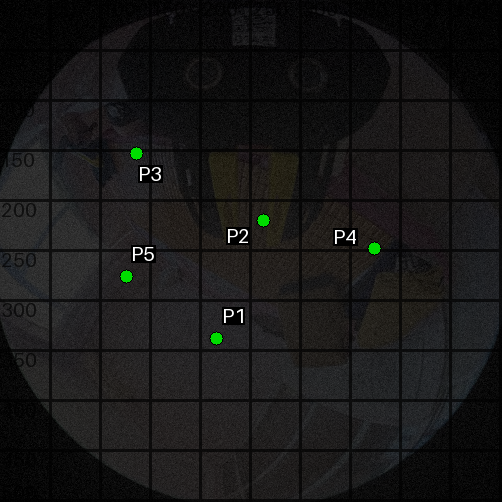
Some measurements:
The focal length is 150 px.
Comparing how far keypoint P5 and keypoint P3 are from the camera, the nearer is keypoint P3.
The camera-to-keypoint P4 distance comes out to 1.0 ft.
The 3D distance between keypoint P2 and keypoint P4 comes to 1.1 ft.
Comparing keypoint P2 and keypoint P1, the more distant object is keypoint P1.
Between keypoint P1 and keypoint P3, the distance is 6.6 ft.
